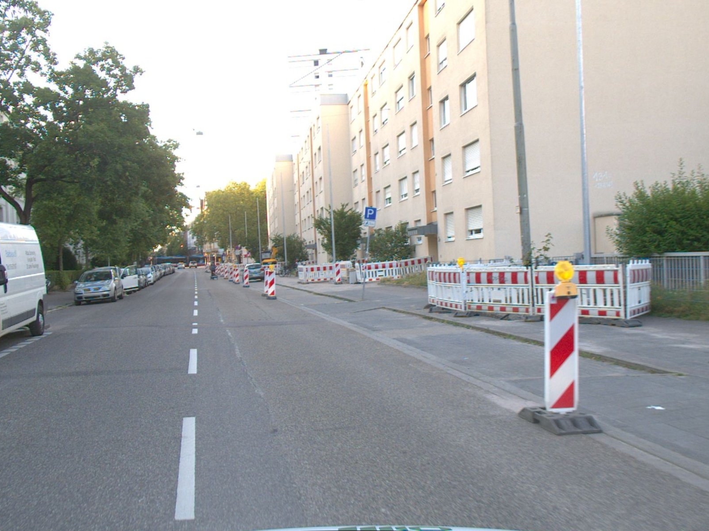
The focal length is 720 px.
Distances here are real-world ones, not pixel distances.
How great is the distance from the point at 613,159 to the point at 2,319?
25.2 m

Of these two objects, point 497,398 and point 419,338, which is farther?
point 419,338

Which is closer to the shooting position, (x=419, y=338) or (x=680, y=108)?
(x=419, y=338)

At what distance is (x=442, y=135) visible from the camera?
36.7 m

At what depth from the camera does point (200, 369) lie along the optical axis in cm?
1066

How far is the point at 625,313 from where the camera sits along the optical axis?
13313mm

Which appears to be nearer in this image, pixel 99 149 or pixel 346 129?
pixel 99 149

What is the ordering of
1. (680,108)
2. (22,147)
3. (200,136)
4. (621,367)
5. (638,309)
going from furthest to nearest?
(200,136) → (22,147) → (680,108) → (638,309) → (621,367)

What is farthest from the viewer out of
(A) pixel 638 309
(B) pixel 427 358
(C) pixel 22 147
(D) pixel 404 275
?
(D) pixel 404 275

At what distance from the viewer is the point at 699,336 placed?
449 inches

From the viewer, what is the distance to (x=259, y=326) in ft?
57.7

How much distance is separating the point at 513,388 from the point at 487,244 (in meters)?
22.7

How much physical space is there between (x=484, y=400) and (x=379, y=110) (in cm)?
4629

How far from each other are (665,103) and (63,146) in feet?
88.1

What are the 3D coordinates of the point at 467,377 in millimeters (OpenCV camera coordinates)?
(1469, 1392, 9306)

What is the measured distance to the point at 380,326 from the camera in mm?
16526

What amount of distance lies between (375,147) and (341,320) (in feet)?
123

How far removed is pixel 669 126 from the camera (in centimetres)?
3091

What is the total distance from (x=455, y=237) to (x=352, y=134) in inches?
1240

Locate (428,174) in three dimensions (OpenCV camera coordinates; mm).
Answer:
(4190, -4935, 40457)

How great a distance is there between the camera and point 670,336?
1179 centimetres

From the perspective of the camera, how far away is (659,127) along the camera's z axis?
30.8m

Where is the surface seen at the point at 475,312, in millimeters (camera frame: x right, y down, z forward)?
(2835, 1047, 16776)
